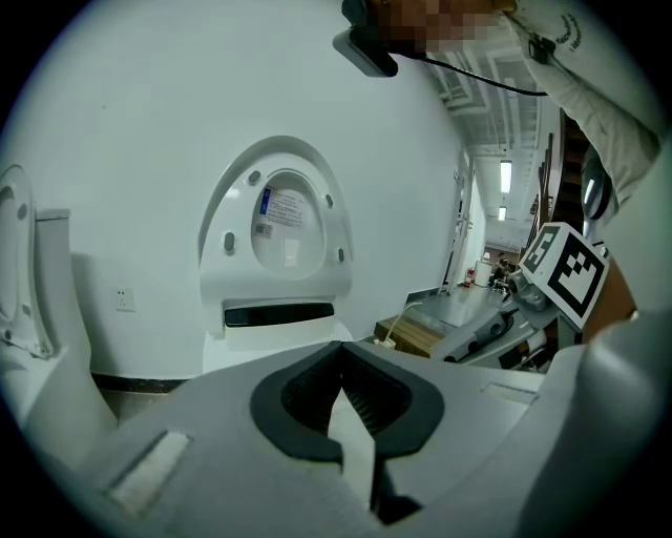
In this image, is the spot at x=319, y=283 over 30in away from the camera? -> No.
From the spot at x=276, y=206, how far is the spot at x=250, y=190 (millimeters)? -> Roughly 102mm.
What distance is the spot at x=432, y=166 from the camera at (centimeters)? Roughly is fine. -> Somewhere near 105cm.
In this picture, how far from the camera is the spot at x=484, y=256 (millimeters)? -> Roughly 3859mm.
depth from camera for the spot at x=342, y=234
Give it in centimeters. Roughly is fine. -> 48cm.
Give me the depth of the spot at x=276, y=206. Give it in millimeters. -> I'd estimate 419mm.
